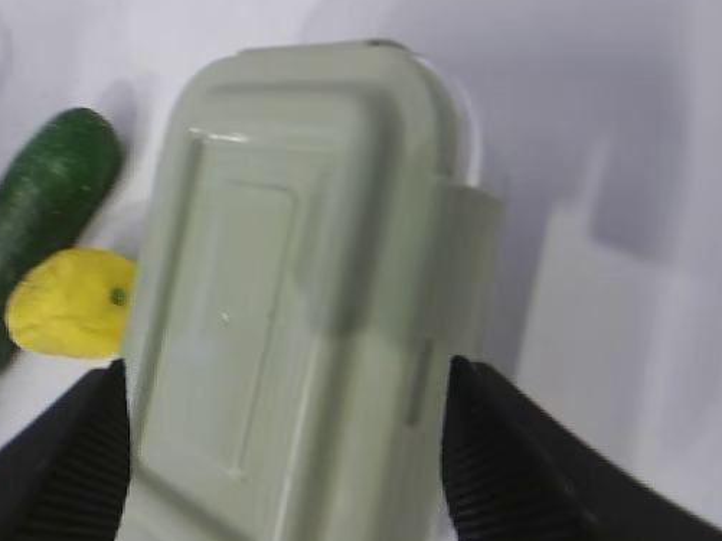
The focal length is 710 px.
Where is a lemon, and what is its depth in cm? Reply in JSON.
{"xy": [67, 308], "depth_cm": 27.5}
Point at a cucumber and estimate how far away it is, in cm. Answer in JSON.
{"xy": [61, 175], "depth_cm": 31.4}
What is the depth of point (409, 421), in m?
0.147
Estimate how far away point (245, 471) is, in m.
0.165
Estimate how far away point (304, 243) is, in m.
0.163
